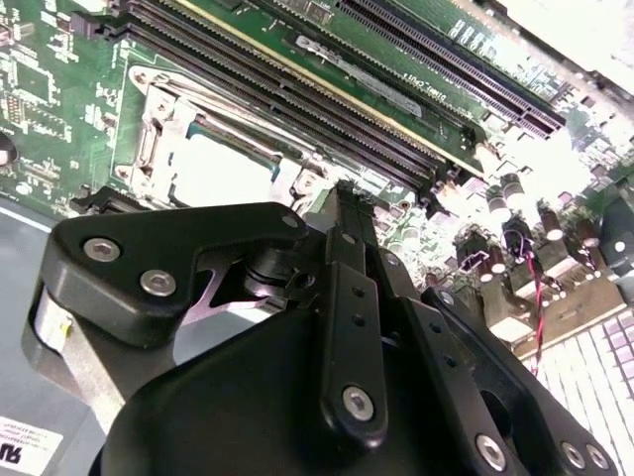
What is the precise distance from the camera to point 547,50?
0.070 m

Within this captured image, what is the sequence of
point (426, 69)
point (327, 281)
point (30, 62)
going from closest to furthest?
1. point (327, 281)
2. point (426, 69)
3. point (30, 62)

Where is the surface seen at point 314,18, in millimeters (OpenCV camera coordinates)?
(0, -75, 135)

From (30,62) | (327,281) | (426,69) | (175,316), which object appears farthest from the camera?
(30,62)

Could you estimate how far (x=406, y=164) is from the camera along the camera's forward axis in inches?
6.39

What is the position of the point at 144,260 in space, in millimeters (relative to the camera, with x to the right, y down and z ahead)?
(-32, 5, 74)

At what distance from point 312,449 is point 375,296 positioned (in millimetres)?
41

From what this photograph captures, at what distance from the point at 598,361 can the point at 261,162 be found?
0.523 feet

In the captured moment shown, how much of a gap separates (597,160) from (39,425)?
26.0 cm

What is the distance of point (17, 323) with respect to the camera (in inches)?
7.58

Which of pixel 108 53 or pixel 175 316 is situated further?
pixel 108 53

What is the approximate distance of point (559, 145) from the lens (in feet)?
0.494

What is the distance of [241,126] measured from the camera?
0.164 metres

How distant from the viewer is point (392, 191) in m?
0.178

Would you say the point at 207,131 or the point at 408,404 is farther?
the point at 207,131

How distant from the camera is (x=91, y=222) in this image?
76 millimetres

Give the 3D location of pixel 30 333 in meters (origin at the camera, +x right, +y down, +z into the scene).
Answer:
(-0.058, 0.020, 0.078)

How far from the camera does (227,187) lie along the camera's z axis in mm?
183

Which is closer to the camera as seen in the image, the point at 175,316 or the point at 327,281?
the point at 175,316

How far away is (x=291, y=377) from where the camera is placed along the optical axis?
7.1 centimetres

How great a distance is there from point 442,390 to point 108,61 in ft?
0.558

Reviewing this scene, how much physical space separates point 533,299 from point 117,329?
0.184 metres

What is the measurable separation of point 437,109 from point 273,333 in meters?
0.108
